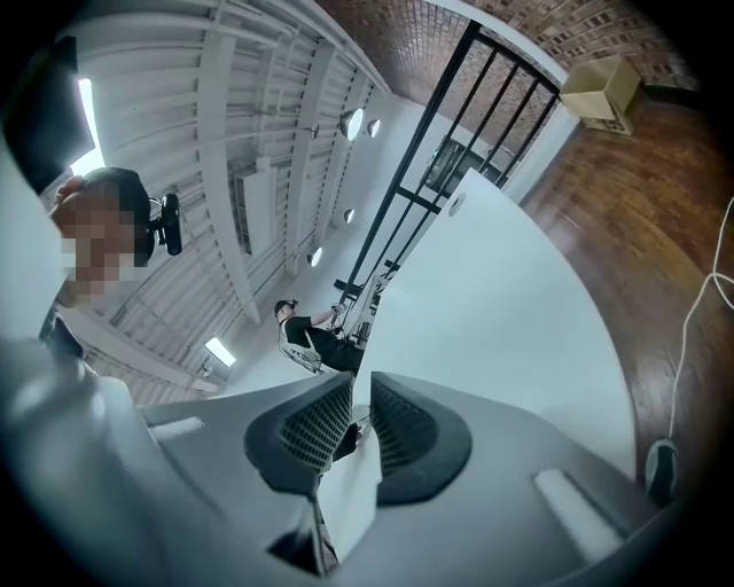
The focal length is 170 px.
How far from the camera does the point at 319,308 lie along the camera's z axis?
4.436 meters

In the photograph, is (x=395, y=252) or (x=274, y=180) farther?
(x=395, y=252)

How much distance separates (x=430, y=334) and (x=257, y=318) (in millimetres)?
4264

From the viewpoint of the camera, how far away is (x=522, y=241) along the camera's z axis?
0.138 m

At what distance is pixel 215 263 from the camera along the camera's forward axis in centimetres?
210.8

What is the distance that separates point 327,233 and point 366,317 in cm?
509.4

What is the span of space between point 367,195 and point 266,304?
183.42 inches

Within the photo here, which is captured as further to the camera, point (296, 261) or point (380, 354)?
point (296, 261)

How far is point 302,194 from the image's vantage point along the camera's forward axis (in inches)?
125.60

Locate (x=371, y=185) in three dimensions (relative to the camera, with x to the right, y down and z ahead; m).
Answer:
(0.159, -3.469, 5.236)

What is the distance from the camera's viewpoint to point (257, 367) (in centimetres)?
324.6

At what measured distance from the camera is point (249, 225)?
84.84 inches

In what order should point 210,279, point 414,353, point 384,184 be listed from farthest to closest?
point 384,184 > point 210,279 > point 414,353

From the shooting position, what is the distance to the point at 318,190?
14.482 ft

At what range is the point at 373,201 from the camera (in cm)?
559.0

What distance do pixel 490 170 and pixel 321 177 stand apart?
4787 millimetres

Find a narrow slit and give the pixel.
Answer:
(358,419)

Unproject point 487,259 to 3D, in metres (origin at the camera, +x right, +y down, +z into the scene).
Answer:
(0.153, -0.038, 0.190)
